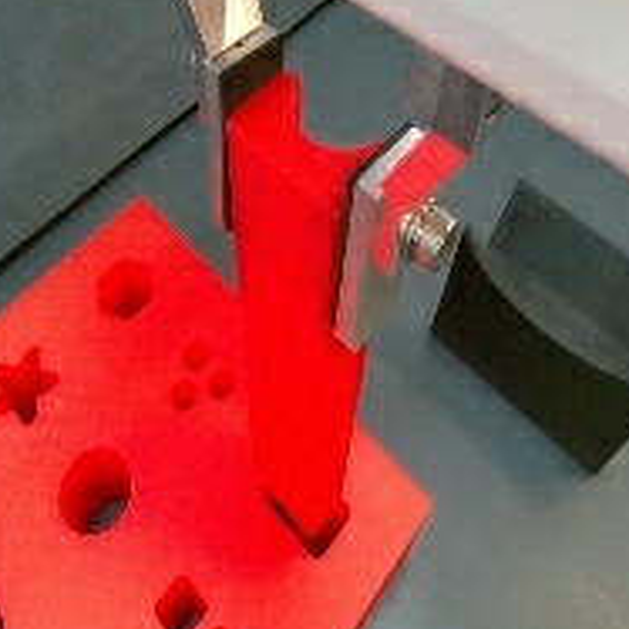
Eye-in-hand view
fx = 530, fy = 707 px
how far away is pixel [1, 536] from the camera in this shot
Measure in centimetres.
The camera is 23 cm from pixel [1, 536].
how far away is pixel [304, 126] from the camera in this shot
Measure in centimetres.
The camera is 45 cm from pixel [304, 126].
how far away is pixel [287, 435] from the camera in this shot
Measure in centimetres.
The camera is 19 cm from pixel [287, 435].
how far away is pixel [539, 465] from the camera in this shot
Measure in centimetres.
The camera is 33 cm from pixel [539, 465].
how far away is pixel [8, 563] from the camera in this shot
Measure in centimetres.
The camera is 22 cm from pixel [8, 563].
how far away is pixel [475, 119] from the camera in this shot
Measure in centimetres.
The camera is 10 cm from pixel [475, 119].
